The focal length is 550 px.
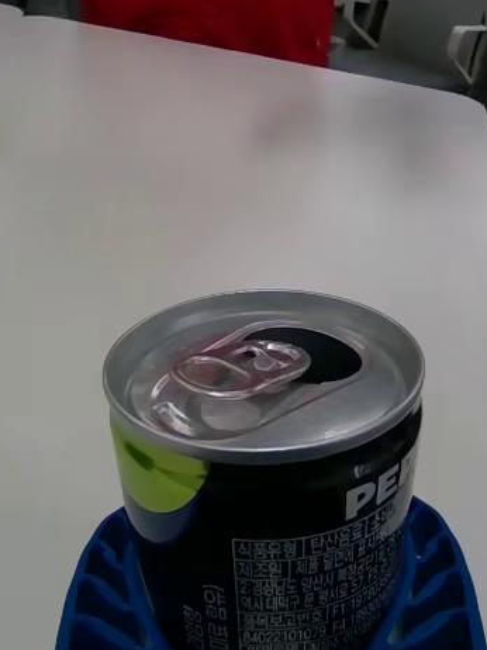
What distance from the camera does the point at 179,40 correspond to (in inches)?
30.22

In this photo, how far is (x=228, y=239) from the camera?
13.90 inches

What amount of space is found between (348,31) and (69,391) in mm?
2723

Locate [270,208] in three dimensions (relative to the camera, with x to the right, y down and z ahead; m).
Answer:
(0.020, -0.082, 0.392)

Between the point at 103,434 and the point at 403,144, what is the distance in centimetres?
42.3

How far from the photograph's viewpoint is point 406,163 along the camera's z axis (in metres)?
0.49

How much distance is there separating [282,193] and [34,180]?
0.17 metres

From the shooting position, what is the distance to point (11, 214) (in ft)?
1.14

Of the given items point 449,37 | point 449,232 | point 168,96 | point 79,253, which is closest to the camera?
point 79,253

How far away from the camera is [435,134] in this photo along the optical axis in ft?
1.82

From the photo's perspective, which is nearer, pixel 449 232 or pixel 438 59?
pixel 449 232

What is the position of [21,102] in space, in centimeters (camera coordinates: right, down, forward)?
(-19.2, -19.4, 49.4)

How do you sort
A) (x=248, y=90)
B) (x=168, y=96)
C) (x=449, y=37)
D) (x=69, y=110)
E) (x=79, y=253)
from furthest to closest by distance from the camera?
(x=449, y=37) → (x=248, y=90) → (x=168, y=96) → (x=69, y=110) → (x=79, y=253)

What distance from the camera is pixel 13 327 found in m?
0.27

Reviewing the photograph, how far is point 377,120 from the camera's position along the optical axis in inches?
22.40

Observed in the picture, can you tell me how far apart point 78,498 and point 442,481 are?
0.14m

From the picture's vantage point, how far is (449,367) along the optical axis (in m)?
0.28

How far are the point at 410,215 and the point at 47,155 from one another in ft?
0.90

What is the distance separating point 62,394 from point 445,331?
20.1cm

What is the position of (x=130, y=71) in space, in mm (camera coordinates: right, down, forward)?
(-120, -271, 598)

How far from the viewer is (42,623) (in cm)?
16.9

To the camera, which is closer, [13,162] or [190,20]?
[13,162]
